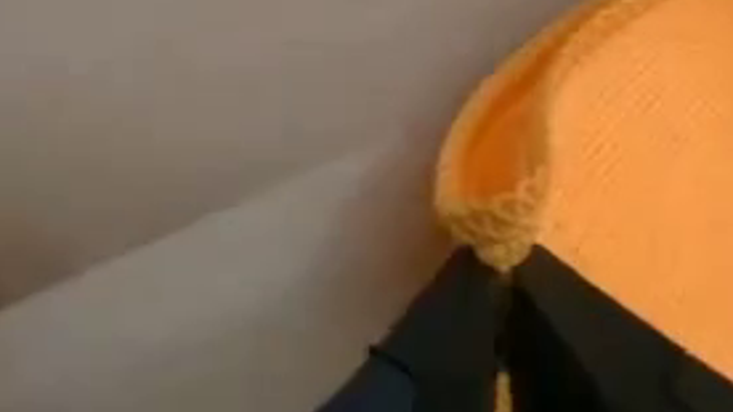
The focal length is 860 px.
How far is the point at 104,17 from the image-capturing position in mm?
106

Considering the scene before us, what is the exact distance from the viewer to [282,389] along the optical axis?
0.109 metres

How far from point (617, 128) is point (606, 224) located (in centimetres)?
1.6

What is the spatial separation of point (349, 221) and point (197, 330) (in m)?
0.025

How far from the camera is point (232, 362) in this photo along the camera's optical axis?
4.21 inches

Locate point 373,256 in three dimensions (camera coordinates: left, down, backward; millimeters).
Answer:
(-1, 7, -119)

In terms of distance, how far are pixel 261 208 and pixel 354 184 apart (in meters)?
0.014

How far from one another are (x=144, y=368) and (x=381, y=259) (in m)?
0.034

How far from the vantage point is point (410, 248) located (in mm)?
122

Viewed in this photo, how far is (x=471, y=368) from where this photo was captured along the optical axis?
71 millimetres

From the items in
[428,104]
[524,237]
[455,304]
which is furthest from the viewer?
[428,104]

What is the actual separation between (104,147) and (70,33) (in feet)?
0.047

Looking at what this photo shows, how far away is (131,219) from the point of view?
0.340ft

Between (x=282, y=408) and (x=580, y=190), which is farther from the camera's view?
(x=580, y=190)

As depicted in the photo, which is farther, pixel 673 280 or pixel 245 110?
pixel 673 280

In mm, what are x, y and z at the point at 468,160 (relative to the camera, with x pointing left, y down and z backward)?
(-15, -7, -127)

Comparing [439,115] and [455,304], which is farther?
[439,115]

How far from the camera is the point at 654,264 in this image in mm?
140

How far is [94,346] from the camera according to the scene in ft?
0.327

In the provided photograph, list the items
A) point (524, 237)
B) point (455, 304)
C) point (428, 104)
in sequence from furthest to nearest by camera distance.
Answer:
point (428, 104)
point (524, 237)
point (455, 304)

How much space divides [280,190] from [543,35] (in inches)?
2.15

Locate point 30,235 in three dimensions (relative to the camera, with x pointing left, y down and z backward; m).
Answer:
(0.037, 0.003, -0.098)

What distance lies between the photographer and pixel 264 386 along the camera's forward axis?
10.8 cm
